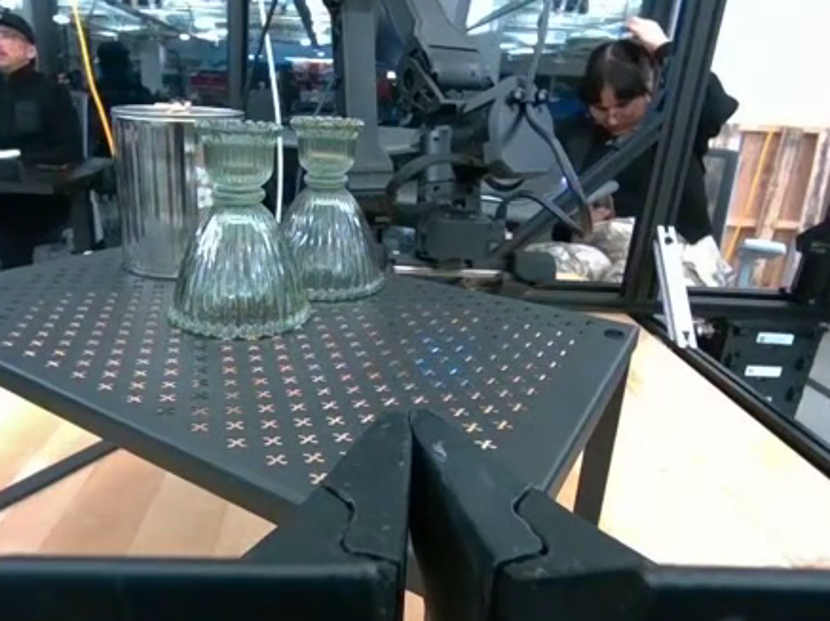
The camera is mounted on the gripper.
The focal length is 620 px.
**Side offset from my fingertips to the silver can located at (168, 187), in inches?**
left 4.3

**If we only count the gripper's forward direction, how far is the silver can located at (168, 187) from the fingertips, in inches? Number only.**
9.9

